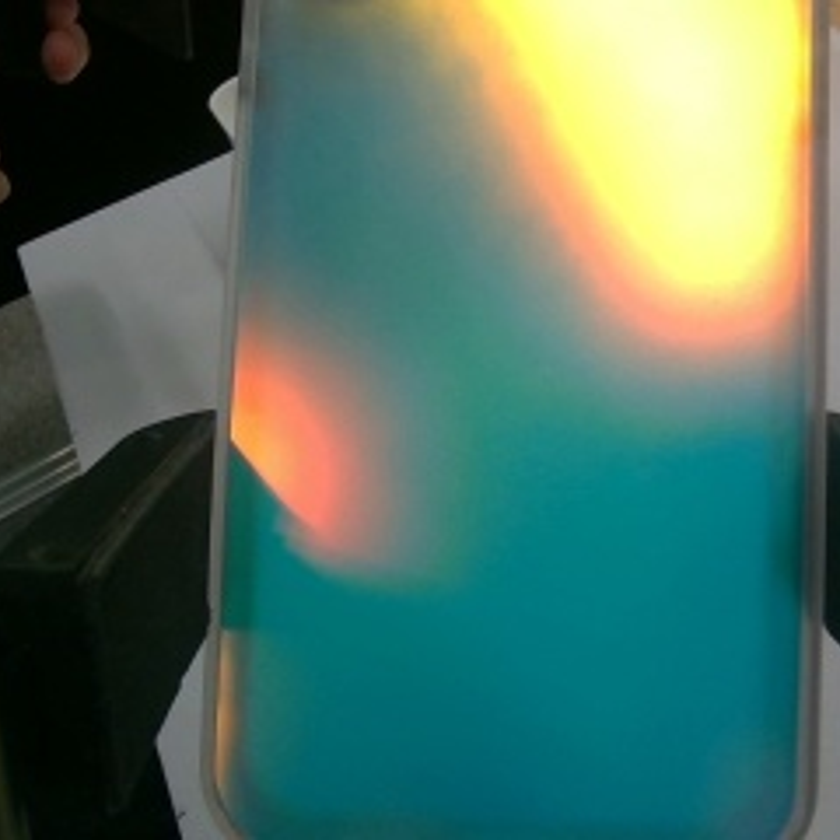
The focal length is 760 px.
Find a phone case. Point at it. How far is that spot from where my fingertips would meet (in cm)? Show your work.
Where the fingertips would meet: at (499, 463), depth ≈ 11.2 cm
Phone case: at (523, 435), depth ≈ 8.0 cm
Ahead = object depth - fingertip depth = 8.0 - 11.2 = -3.2 cm
Right of the fingertips ≈ 0.0 cm
Down from the fingertips ≈ -0.5 cm
Total distance = √(ahead² + right² + down²) = √((-3.2)² + 0.0² + (-0.5)²) = 3.2 cm
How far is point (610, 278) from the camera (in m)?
0.08
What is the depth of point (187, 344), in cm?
39.8
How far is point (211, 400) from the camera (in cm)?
36.6
